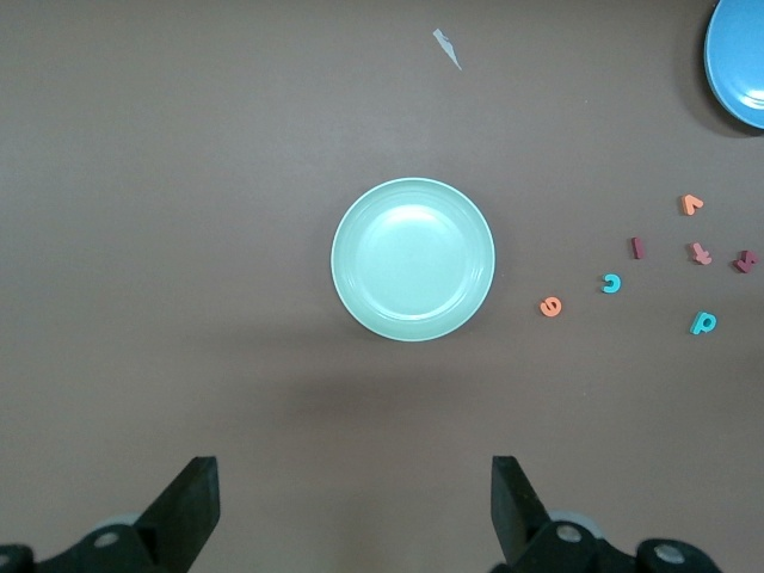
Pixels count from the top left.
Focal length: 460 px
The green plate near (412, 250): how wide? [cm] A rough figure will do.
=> About 20cm.
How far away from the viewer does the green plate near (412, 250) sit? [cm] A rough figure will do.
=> About 57cm.
